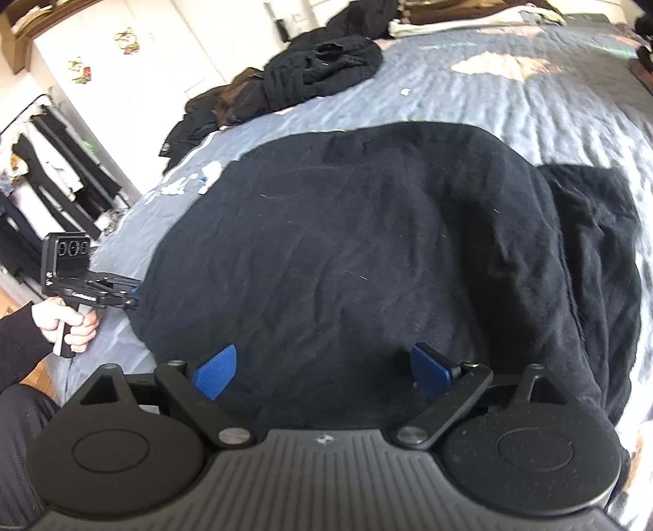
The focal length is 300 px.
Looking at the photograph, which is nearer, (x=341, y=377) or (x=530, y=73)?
(x=341, y=377)

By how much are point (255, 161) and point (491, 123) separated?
1.081ft

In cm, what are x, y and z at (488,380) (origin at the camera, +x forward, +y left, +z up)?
(7.9, -5.1, -3.2)

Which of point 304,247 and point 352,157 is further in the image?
point 352,157

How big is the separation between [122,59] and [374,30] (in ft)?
6.018

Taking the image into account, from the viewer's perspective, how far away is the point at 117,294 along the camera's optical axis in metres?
0.301

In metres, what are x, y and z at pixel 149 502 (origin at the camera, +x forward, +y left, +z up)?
(0.034, 0.029, -0.038)

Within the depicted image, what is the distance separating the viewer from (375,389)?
6.38 inches

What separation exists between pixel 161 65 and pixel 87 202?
3.904 ft

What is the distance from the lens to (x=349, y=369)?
0.175 metres

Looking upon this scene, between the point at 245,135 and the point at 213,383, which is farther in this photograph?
the point at 245,135

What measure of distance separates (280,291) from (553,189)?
247mm

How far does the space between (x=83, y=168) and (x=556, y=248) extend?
2.268m

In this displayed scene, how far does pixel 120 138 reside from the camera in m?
1.615

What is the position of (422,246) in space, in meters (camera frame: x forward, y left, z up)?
(0.221, -0.075, 0.021)

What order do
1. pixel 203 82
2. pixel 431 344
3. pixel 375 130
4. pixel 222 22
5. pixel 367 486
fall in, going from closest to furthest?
1. pixel 367 486
2. pixel 431 344
3. pixel 375 130
4. pixel 222 22
5. pixel 203 82

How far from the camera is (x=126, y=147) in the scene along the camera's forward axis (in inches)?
65.69

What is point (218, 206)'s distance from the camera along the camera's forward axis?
363mm

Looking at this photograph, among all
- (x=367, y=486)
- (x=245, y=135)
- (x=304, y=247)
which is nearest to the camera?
(x=367, y=486)

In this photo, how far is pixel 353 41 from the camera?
0.561 m

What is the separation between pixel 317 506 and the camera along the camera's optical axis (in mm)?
39

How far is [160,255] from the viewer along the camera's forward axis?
0.324 metres

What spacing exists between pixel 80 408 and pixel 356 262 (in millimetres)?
201
